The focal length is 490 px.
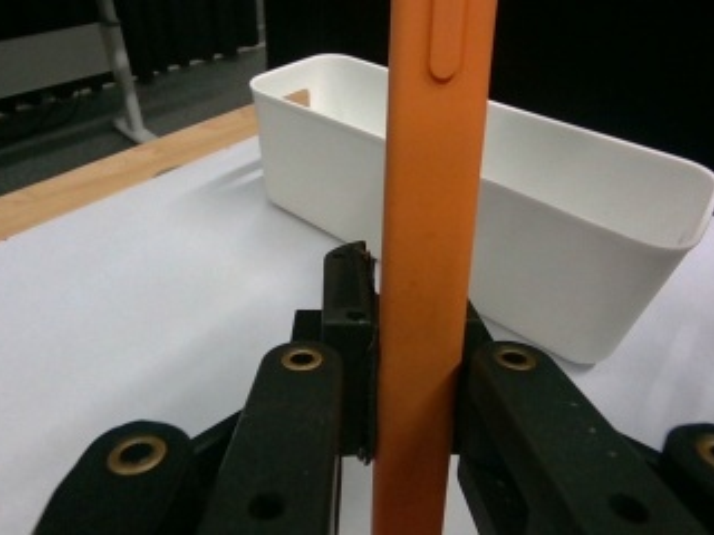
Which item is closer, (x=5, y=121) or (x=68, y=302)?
(x=68, y=302)

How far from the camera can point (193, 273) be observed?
318 mm

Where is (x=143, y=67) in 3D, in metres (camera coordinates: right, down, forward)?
(-0.973, -0.912, 2.162)

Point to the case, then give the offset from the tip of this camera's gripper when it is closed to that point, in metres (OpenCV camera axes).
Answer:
(431, 255), offset (0.007, -0.010, -0.040)

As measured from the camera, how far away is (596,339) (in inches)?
10.28

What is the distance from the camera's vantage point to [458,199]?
2.79 inches

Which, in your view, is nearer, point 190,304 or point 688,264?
point 190,304

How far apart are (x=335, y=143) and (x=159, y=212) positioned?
0.16 m

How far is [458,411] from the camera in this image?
0.272 feet

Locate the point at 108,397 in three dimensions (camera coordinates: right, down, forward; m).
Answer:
(-0.128, 0.067, 0.243)

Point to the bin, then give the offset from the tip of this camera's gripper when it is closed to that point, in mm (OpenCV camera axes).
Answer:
(543, 224), offset (86, -29, 126)

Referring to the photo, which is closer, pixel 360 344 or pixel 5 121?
pixel 360 344

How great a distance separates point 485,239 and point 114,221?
267 millimetres

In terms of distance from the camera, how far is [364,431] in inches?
3.34

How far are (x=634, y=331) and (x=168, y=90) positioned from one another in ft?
7.39

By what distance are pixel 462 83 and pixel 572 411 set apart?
46 millimetres

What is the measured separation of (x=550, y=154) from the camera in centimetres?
31.3

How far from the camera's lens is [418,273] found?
0.07m

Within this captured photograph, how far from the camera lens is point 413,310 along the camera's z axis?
7.6 cm
